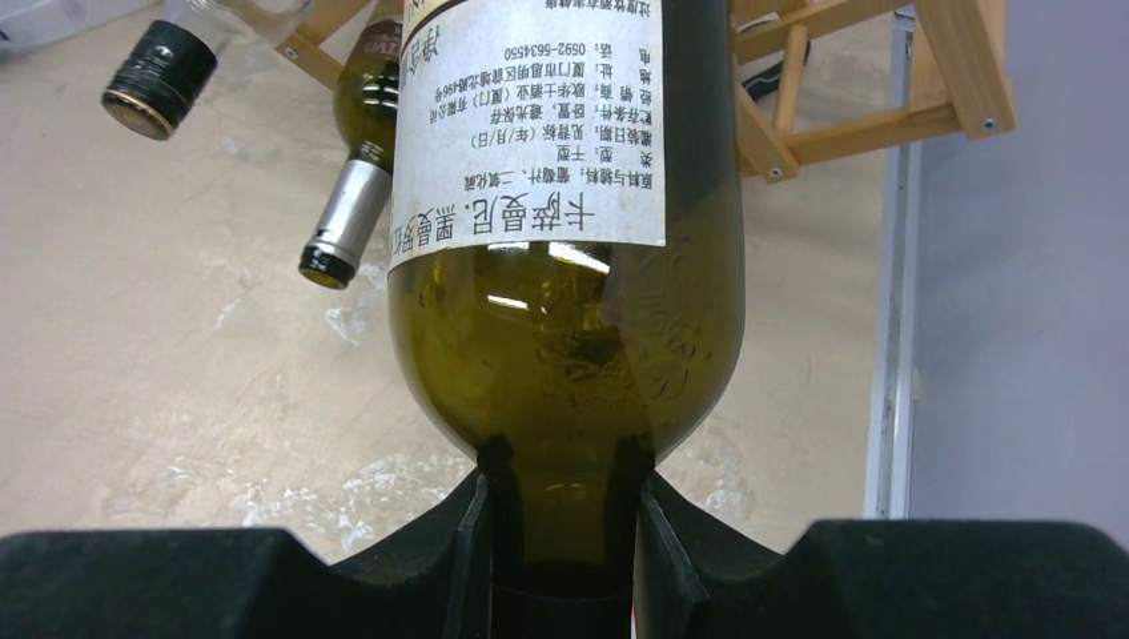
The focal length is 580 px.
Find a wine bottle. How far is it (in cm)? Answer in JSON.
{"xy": [566, 276], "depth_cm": 9.1}
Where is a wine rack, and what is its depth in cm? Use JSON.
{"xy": [957, 100], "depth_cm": 26.5}
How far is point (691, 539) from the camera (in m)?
0.084
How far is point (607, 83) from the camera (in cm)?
9.3
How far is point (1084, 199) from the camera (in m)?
0.327
